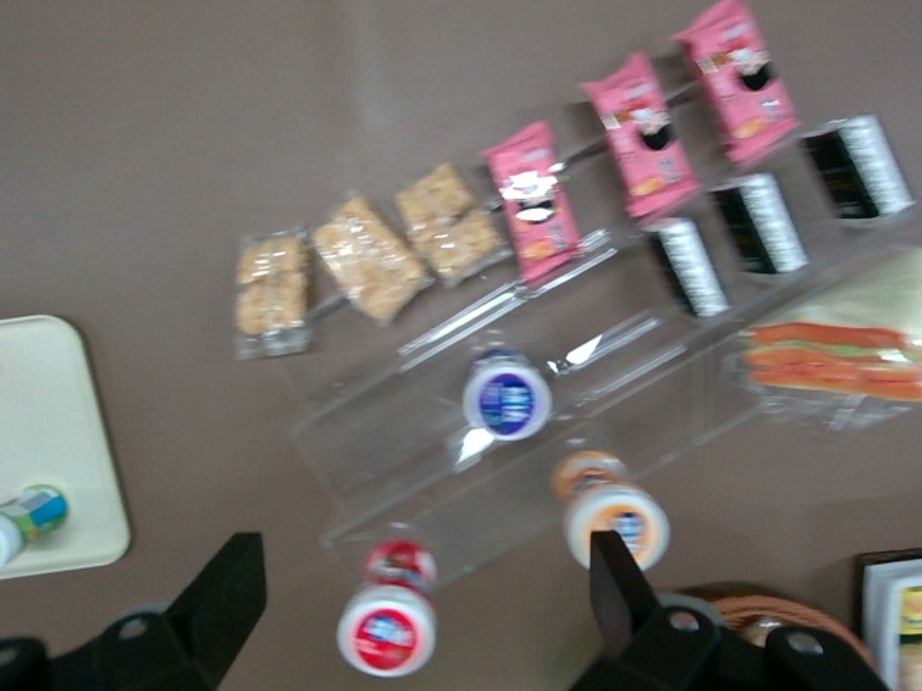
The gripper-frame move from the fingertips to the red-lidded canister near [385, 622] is 4.3 centimeters left, 14.7 centimeters down and 17.9 centimeters forward.
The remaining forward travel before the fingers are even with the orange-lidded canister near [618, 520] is 17.6 centimeters.
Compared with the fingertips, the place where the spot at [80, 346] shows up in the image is higher.
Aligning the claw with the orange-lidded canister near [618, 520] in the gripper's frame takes 10.1 centimeters right and 7.6 centimeters down.
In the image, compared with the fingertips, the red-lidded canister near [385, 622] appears lower.
